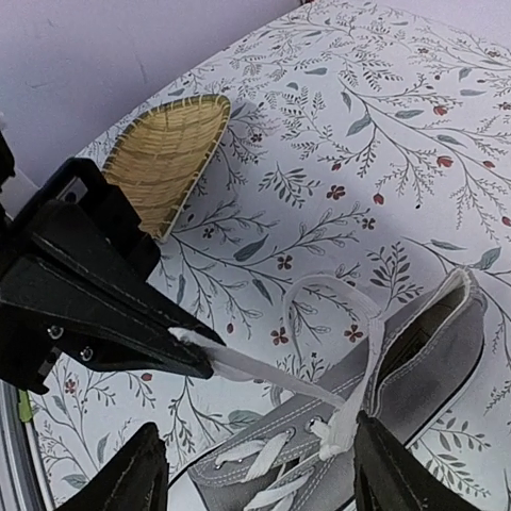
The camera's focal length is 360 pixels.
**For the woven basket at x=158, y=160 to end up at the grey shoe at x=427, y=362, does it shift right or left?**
right

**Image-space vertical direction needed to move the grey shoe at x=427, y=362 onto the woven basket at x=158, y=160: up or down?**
up

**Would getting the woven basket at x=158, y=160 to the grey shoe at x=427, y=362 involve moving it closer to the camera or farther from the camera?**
closer

